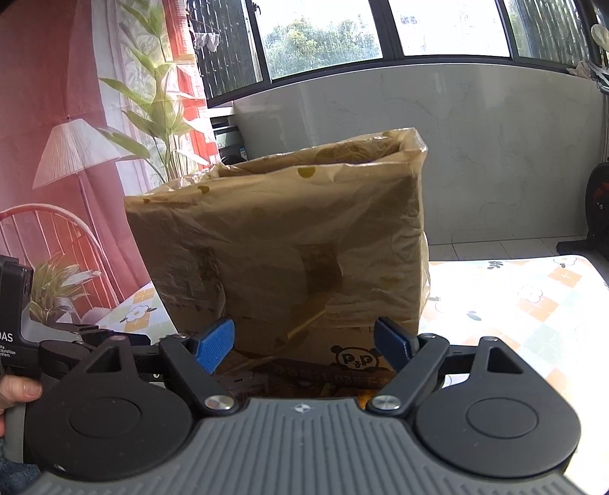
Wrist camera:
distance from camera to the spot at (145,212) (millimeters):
250
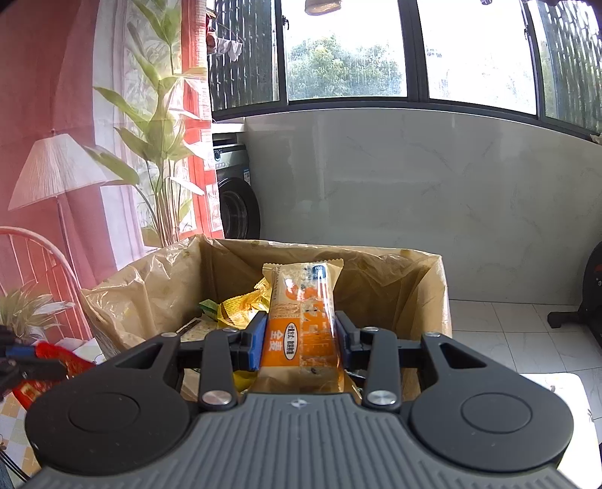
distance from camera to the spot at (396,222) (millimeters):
1344
